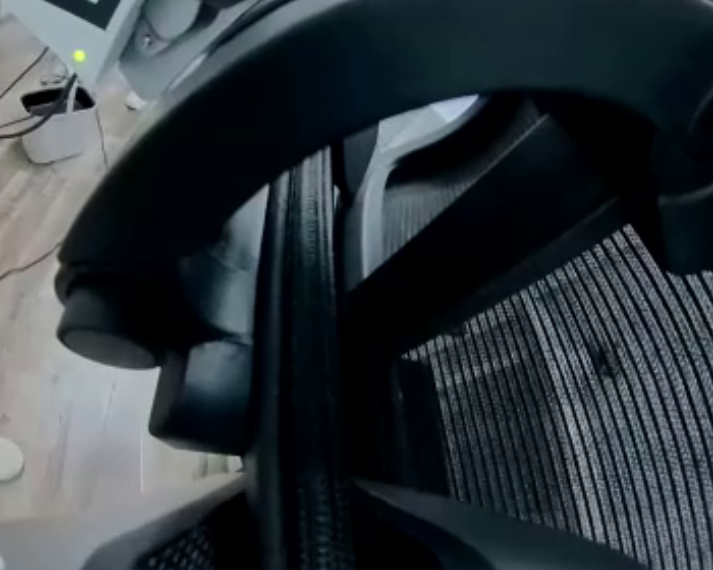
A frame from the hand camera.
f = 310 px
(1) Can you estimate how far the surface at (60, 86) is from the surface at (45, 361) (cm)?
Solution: 116.3 centimetres
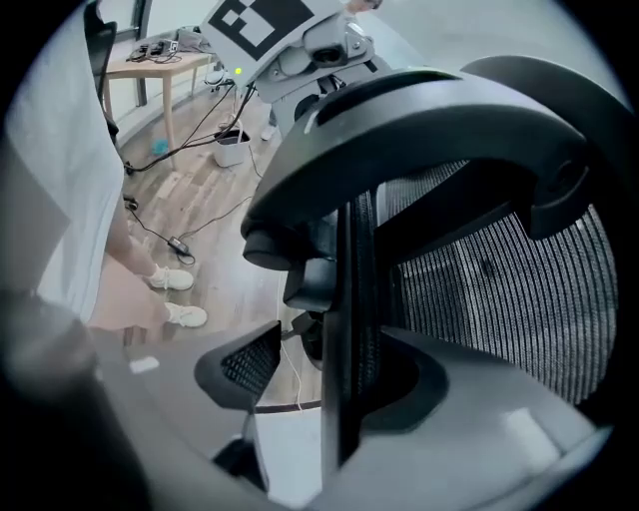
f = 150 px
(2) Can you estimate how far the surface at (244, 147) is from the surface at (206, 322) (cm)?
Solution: 134.1 centimetres
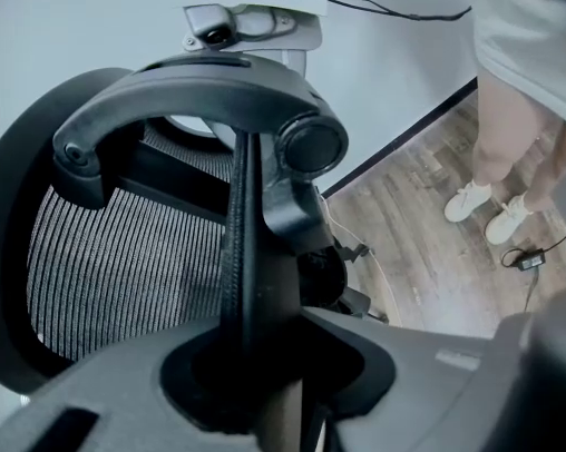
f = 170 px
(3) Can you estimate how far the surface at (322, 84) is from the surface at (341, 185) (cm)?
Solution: 69.9 centimetres
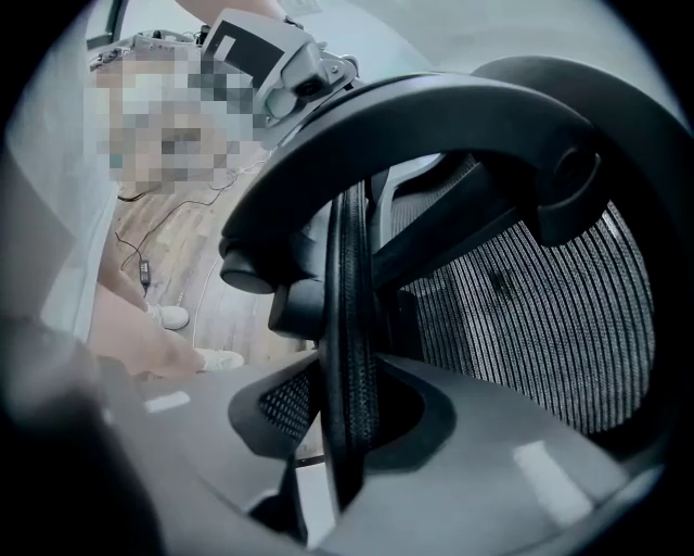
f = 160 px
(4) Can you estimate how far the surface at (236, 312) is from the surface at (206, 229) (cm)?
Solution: 58.9 centimetres
